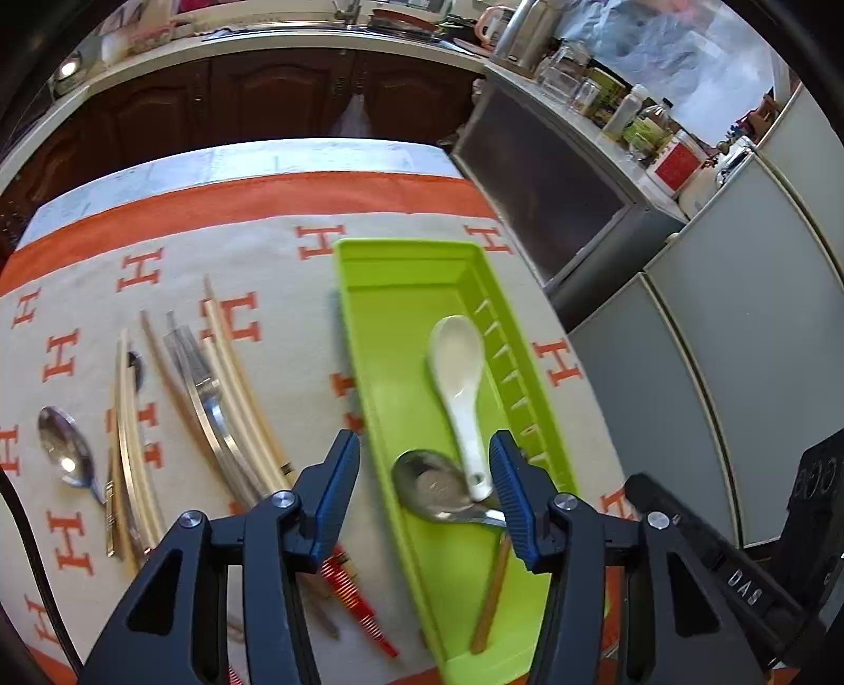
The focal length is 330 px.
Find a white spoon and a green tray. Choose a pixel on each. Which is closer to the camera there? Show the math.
White spoon: pixel (455, 355), depth ≈ 22.6 cm
Green tray: pixel (396, 286), depth ≈ 26.0 cm
Comparison: 22.6 < 26.0
Closer to the camera: white spoon
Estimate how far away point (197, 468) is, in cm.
15.7
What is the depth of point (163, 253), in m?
0.21
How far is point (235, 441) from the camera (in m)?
0.17
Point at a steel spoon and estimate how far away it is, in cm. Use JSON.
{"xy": [429, 481], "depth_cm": 18.6}
